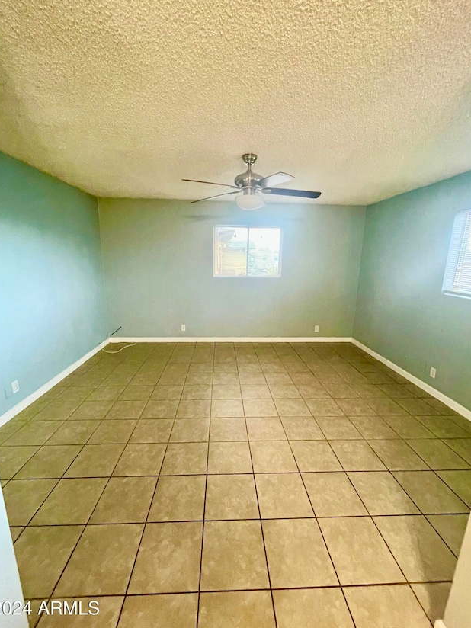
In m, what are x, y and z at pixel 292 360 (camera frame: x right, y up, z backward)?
(0.87, -0.70, -3.71)

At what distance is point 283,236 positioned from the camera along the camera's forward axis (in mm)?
4154

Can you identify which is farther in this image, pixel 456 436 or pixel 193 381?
pixel 193 381

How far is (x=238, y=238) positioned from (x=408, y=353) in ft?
9.88

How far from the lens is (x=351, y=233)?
4.19 metres

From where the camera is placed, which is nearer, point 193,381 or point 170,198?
point 193,381

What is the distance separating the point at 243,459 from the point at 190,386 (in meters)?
1.25

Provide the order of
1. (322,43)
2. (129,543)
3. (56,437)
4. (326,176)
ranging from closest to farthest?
(322,43)
(129,543)
(56,437)
(326,176)

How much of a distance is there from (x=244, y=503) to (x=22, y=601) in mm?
1049

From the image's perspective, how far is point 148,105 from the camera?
1473 mm

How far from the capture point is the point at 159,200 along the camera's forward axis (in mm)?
3910

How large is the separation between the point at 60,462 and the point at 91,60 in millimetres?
2477

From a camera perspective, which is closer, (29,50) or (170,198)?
(29,50)

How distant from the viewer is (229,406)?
252 centimetres

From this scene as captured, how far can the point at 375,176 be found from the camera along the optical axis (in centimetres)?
266

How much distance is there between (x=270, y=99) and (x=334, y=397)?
8.83 feet

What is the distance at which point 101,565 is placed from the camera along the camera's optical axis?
1180 mm

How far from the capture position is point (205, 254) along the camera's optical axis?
412 centimetres

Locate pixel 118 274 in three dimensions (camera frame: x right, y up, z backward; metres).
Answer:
(-1.99, 0.67, -4.08)

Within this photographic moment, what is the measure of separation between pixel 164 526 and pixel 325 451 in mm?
1254

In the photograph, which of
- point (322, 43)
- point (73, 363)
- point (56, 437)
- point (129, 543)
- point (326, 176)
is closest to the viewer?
point (322, 43)

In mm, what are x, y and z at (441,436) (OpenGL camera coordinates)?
(1800, -1067, -2127)

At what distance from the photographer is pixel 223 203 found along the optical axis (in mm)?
3935
